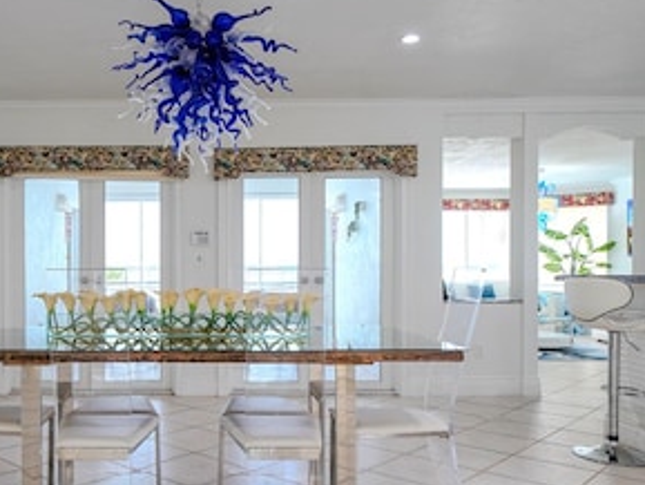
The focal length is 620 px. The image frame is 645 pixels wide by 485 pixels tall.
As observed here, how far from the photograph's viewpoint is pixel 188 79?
2.33 meters

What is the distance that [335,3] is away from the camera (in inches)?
128

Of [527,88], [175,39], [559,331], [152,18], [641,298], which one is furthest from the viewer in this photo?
[559,331]

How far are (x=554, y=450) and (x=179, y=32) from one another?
3.13 meters

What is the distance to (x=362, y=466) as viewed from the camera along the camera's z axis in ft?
11.1

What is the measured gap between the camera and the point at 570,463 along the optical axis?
3.64m

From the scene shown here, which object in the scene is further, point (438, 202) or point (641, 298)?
point (438, 202)

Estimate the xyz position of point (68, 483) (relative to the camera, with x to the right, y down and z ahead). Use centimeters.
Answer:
(-118, 112, 265)

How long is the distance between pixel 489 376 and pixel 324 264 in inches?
63.7

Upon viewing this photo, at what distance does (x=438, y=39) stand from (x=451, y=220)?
6.94m

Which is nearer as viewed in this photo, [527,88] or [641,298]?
[641,298]

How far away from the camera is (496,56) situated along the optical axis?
4327mm

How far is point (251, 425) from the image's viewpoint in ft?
8.09

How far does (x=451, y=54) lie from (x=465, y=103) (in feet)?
4.06

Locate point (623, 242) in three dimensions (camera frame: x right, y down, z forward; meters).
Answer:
(4.22, 0.03, 10.26)

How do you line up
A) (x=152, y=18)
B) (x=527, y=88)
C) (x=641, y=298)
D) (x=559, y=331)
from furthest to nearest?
(x=559, y=331) > (x=527, y=88) > (x=641, y=298) > (x=152, y=18)

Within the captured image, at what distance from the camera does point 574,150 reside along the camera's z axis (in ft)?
26.0

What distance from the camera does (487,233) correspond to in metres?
10.8

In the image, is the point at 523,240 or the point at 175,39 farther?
the point at 523,240

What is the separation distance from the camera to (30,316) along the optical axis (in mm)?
4646

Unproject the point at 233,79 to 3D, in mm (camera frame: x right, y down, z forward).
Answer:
(-362, -629, 2408)

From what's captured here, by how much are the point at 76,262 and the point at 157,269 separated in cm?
68

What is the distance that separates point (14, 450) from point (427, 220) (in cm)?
355
